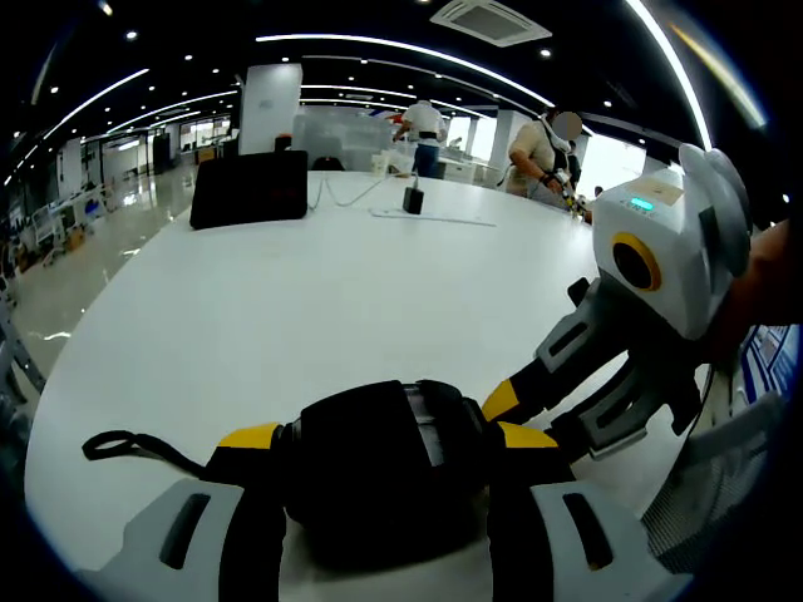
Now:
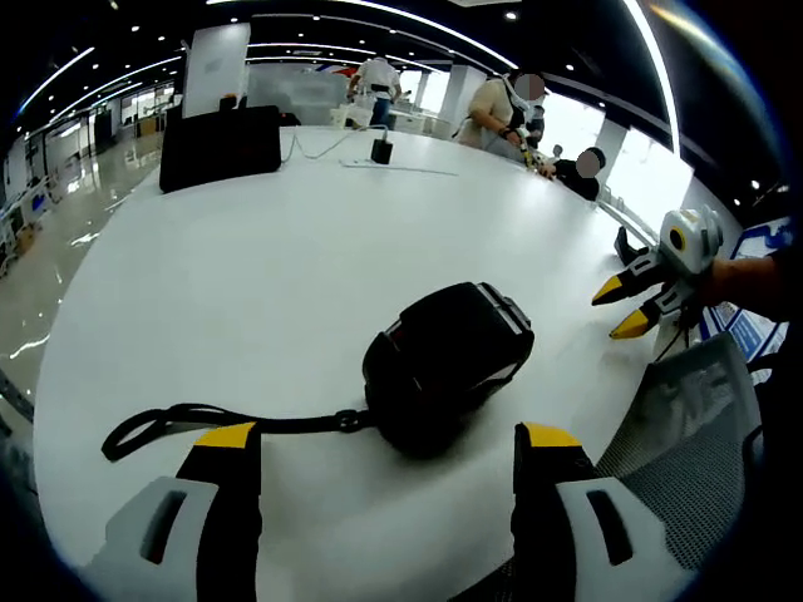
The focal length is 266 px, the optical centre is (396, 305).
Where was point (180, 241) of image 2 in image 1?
[194, 281]
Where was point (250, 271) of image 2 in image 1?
[246, 322]
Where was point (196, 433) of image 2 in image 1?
[160, 461]
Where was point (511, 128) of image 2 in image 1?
[551, 174]
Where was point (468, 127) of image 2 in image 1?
[513, 174]
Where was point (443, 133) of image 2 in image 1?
[492, 182]
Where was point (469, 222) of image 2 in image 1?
[497, 279]
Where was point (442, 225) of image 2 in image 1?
[464, 282]
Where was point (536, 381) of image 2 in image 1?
hidden
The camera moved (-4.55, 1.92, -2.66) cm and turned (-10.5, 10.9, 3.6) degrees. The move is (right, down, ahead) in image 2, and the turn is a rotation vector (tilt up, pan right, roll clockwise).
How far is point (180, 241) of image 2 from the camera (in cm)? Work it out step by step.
Match in image 1: (194, 281)
Lens distortion: too large to triangulate
Estimated depth ≈ 22.4 cm
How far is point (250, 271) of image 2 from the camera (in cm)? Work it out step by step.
Match in image 1: (246, 322)
Lens distortion: too large to triangulate
Estimated depth ≈ 21.7 cm
